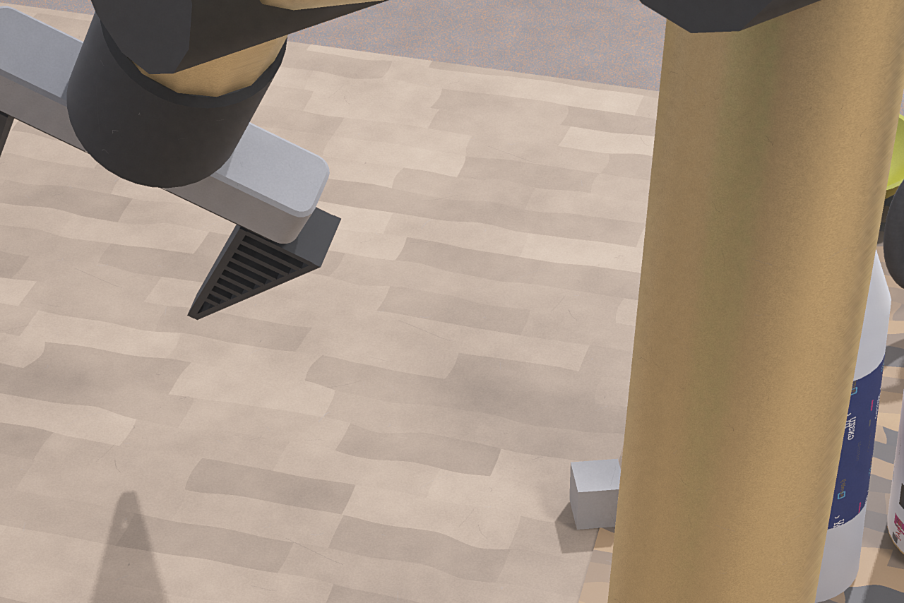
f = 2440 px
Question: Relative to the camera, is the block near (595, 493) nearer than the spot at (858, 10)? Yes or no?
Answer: no

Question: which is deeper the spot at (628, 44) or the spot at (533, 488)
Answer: the spot at (628, 44)

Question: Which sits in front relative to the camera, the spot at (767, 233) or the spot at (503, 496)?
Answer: the spot at (767, 233)

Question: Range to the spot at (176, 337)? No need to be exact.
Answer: 1.19 metres

